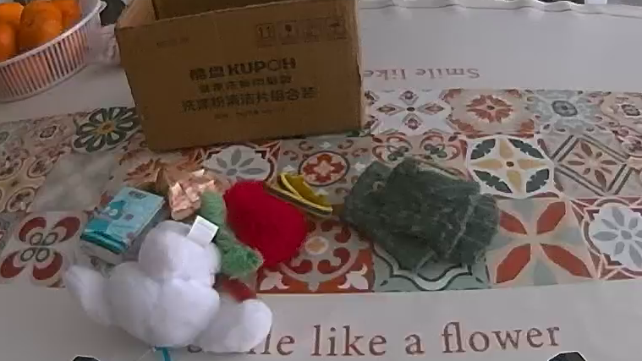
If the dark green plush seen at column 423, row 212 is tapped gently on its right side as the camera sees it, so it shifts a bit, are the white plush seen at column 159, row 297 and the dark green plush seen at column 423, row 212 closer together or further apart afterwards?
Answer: Closer together
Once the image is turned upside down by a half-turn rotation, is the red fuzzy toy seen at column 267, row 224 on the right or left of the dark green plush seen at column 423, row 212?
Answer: Right
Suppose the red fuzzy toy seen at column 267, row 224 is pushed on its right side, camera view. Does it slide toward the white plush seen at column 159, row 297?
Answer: Yes
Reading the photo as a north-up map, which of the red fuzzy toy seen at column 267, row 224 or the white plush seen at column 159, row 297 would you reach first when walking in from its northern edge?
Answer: The red fuzzy toy
